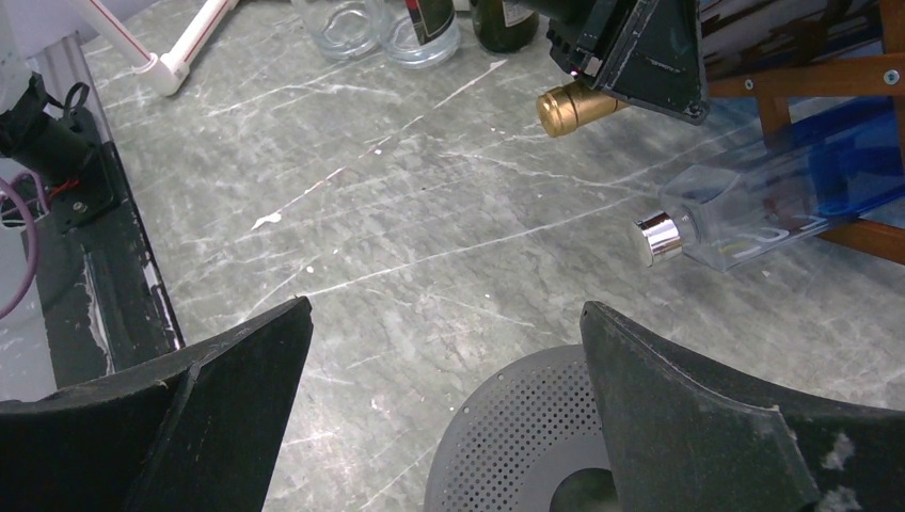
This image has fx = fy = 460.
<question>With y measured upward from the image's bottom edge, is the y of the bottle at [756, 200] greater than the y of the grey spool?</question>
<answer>yes</answer>
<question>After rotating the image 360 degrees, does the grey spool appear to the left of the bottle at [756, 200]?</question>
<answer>yes</answer>
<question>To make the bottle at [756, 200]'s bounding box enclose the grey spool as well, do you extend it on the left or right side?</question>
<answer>left</answer>
